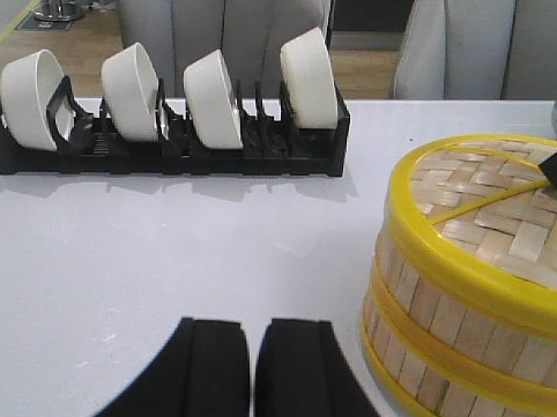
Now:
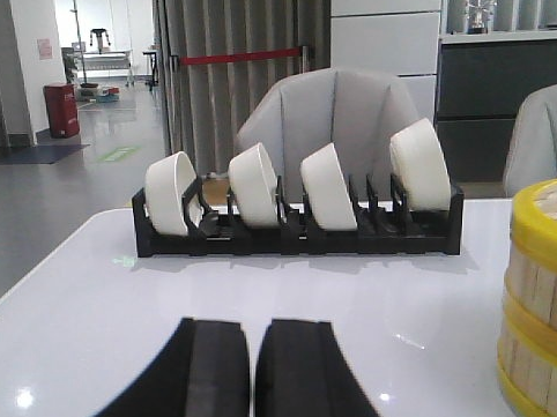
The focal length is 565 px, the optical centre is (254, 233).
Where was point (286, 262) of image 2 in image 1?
[167, 185]
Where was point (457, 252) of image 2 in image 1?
[339, 174]
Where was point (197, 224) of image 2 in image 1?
[66, 137]
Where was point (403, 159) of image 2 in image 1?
[293, 77]
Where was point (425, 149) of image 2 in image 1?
[315, 67]
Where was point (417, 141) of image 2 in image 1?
[307, 57]
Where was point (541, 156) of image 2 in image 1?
[432, 49]
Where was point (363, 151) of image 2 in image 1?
[258, 14]
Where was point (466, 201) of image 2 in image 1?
[353, 106]
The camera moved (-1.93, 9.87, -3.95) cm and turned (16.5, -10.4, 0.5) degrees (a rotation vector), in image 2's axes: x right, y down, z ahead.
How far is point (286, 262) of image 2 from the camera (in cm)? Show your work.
In image 1: (167, 185)
Lens distortion: small
With the camera's turn undone = (167, 185) rotated by (-16.5, 10.4, -0.5) degrees = (271, 350)
Shift in y = 350 - 262 = 88 px
Pixels from centre = 350 - 233 = 117 px
Depth = (focal length · move down - pixels from centre · move ahead) / shift = (565 · 9.87 - 117 · (-3.95)) / 88 = (5576.55 - (-462.15)) / 88 = 6038.7 / 88 = 68.6 cm
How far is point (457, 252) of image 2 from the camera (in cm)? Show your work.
In image 1: (339, 174)
Lens distortion: small
With the camera's turn undone = (339, 174) rotated by (-16.5, 10.4, -0.5) degrees = (451, 338)
Shift in y = 338 - 252 = 86 px
Pixels from centre = 338 - 233 = 105 px
Depth = (focal length · move down - pixels from centre · move ahead) / shift = (565 · 9.87 - 105 · (-3.95)) / 86 = (5576.55 - (-414.75)) / 86 = 5991.3 / 86 = 69.7 cm
